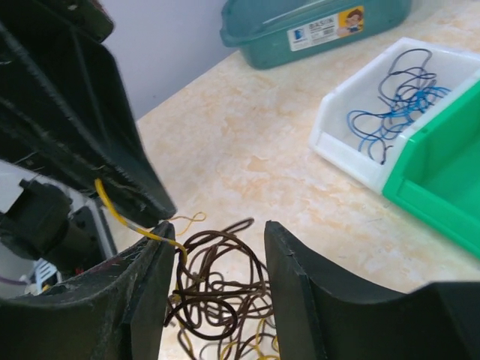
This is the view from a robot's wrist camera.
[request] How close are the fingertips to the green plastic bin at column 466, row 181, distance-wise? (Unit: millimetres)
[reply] 329
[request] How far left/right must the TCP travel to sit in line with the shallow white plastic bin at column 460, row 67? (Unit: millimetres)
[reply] right: 267
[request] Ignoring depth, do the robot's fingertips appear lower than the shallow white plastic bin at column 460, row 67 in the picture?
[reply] yes
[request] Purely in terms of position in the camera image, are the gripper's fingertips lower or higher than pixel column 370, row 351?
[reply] higher
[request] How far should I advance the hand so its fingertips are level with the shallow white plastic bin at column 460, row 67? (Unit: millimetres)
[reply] 254
